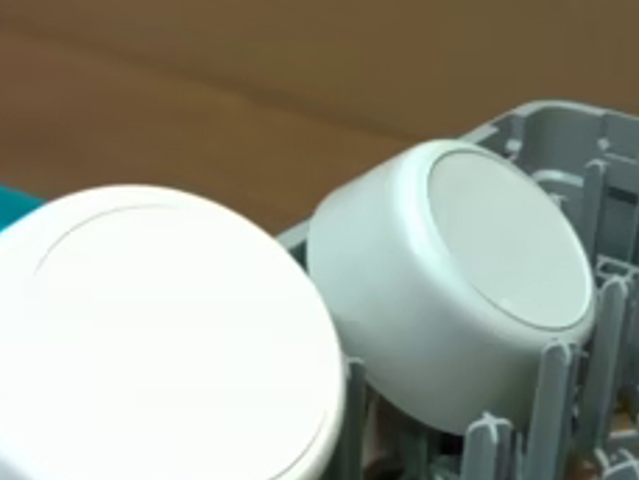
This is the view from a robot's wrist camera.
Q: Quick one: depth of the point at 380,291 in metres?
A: 0.301
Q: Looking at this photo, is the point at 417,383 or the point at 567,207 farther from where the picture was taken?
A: point at 567,207
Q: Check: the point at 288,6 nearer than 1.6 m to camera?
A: yep
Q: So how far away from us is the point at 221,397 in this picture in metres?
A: 0.240
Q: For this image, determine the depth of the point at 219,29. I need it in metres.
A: 0.802
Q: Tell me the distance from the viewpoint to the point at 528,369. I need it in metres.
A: 0.304
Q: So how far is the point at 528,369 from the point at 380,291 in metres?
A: 0.058
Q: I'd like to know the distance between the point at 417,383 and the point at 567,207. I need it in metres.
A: 0.221
